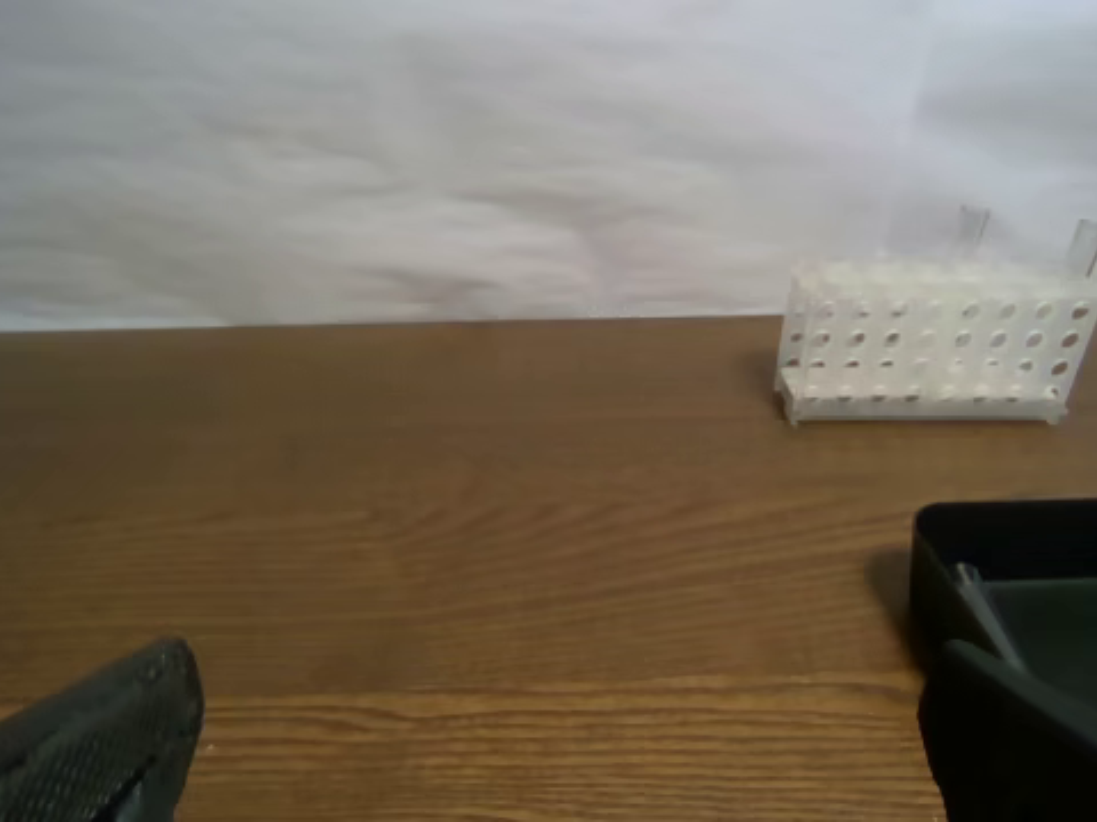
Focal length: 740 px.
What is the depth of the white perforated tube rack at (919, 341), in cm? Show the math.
Actual size ≈ 18.6 cm
Edge pixels: (784, 325), (1095, 322)
Apparent size = √((1095 - 784)² + (325 - 322)²) = 311 px
Distance from the camera = focal length × actual size / apparent size = 740 × 18.6 / 311 = 44.3 cm
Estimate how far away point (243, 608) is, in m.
0.350
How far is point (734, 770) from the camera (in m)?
0.272
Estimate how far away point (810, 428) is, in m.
0.482
